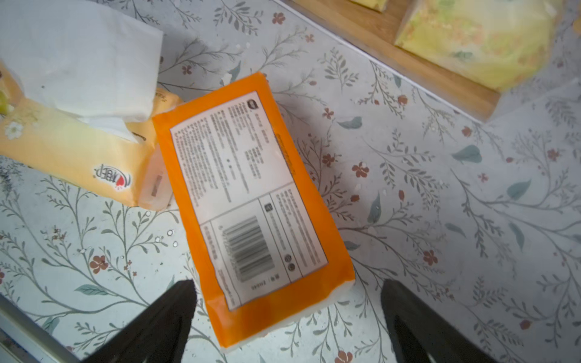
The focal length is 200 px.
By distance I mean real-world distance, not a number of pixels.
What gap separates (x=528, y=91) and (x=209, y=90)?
37.6 cm

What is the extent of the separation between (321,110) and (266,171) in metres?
0.12

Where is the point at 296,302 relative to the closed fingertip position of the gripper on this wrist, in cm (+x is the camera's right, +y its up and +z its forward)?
(0.5, -2.0, 2.9)

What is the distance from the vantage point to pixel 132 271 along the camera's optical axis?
0.639 feet

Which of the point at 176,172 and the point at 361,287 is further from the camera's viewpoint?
the point at 361,287

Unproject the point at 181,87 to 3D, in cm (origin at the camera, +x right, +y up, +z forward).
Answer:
(-12.1, 9.6, 23.0)

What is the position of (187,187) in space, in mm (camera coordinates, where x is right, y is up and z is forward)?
(-69, -6, 139)

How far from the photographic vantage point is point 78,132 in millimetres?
154

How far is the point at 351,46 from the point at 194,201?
24.0 centimetres

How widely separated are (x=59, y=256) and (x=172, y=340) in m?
0.21

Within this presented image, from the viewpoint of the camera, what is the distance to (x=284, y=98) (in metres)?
0.23

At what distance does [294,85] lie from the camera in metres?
0.23

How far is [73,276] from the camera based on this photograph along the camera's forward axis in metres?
0.19

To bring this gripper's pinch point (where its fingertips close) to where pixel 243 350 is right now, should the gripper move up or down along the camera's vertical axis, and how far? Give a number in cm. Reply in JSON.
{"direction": "down", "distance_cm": 9.6}

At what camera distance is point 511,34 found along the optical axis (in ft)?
0.59

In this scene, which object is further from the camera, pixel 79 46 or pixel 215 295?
pixel 79 46

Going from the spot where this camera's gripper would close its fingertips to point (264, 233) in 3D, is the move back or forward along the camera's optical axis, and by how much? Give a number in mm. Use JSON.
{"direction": "forward", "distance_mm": 36}

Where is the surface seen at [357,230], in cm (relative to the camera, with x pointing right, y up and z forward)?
(7.1, -4.9, 20.7)

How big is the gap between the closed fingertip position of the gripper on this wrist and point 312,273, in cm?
3.6

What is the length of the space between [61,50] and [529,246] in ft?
1.48

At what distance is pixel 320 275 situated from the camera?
12.7 centimetres

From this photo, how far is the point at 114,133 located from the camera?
152 millimetres

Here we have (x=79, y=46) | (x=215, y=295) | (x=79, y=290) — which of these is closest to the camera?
(x=215, y=295)

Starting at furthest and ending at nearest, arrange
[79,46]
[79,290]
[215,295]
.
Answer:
[79,290], [79,46], [215,295]

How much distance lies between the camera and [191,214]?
13.5 cm

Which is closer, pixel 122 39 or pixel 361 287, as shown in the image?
pixel 122 39

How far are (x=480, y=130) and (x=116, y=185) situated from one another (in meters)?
0.36
